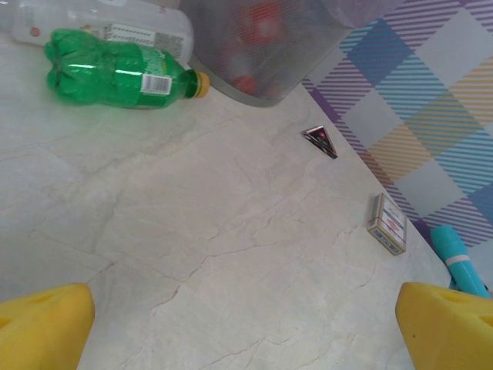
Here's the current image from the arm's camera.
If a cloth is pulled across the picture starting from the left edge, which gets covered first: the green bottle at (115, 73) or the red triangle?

The green bottle

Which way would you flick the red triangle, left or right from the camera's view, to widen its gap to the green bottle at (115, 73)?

Right

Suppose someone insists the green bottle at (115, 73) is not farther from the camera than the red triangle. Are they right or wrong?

Right

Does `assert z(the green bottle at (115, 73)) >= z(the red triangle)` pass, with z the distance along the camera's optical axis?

No

